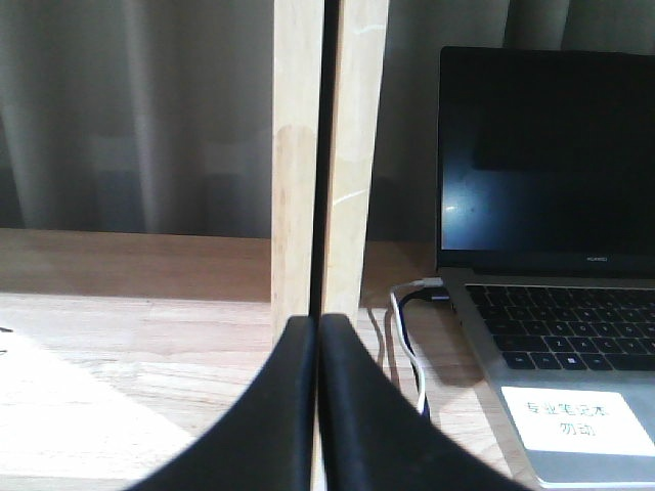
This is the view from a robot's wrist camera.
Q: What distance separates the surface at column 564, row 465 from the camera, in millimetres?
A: Roughly 285 mm from the viewpoint.
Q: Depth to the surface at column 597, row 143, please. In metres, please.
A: Around 0.469 m.
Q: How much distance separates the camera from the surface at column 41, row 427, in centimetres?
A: Estimated at 30.7 cm.
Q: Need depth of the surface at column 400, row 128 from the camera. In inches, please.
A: 22.2 in, roughly.
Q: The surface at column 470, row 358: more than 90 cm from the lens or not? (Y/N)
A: N
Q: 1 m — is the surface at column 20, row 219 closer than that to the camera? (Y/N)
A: Y
